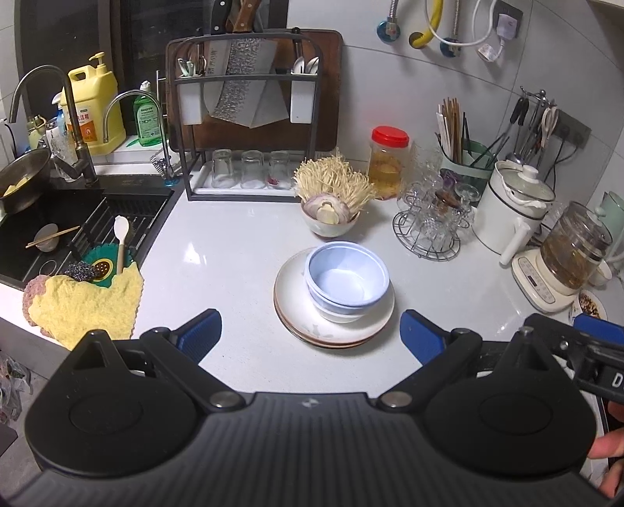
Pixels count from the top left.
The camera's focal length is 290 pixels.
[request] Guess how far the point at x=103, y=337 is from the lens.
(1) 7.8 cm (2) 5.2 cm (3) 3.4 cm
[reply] (1)
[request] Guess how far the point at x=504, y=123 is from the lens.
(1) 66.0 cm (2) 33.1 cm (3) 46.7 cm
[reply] (1)
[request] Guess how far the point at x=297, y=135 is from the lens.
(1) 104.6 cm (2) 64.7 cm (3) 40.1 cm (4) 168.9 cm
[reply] (2)
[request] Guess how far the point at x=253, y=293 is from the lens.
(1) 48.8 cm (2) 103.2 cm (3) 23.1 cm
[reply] (1)
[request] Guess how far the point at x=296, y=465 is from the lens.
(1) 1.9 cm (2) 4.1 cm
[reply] (2)
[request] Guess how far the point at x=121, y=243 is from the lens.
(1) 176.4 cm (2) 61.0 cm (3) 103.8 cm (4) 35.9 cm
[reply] (2)
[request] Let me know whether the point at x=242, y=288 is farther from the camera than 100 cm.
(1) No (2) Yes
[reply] (1)
